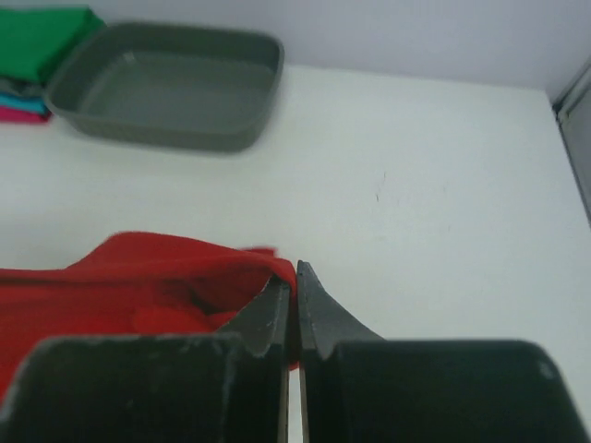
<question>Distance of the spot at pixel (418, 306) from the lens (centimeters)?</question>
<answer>about 42.7 centimeters</answer>
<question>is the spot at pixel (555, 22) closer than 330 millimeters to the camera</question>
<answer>no</answer>
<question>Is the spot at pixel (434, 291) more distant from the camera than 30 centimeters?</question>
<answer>yes</answer>
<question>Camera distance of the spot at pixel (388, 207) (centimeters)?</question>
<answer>about 50.6 centimeters</answer>
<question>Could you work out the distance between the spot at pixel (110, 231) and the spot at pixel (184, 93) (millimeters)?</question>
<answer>about 296 millimeters</answer>
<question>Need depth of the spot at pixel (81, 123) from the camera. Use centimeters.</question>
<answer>about 55.1 centimeters</answer>
